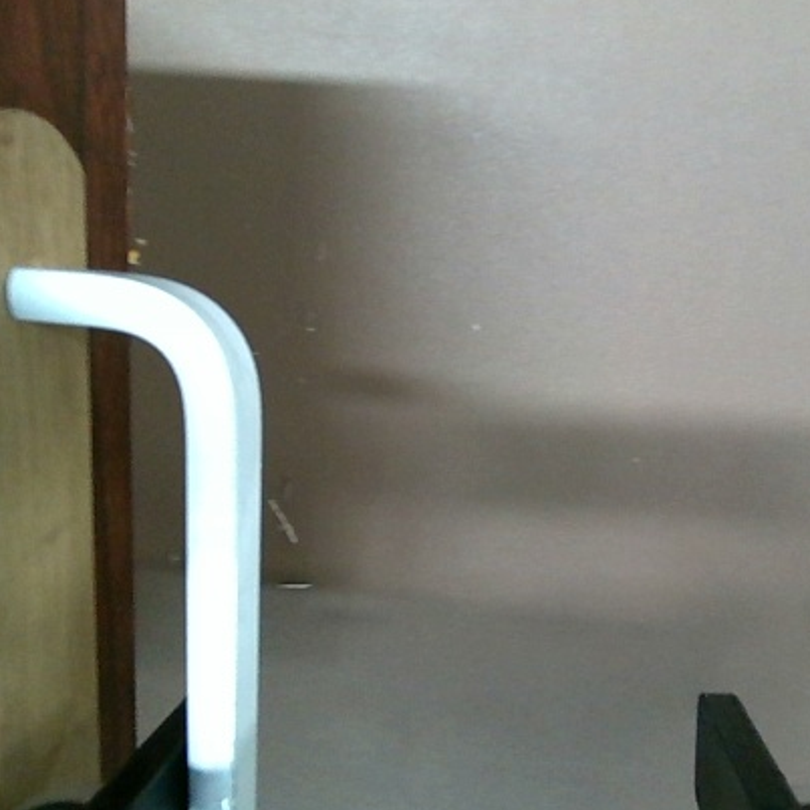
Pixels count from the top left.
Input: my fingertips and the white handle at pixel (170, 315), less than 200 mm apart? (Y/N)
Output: Y
